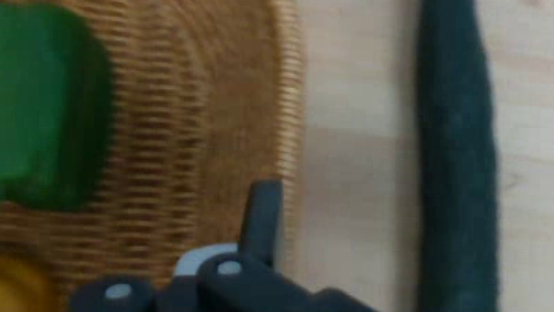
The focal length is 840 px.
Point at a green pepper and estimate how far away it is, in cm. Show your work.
Position in the image: (10, 106)
Endpoints: (5, 199), (11, 3)
Size in the image = √((11 - 5)² + (199 - 3)²) = 196 px
Real size ≈ 7.7 cm
Depth = focal length × real size / size in the image = 840 × 7.7 / 196 = 33.0 cm
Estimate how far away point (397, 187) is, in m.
0.376
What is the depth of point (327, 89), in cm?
38.7
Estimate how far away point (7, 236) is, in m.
0.367
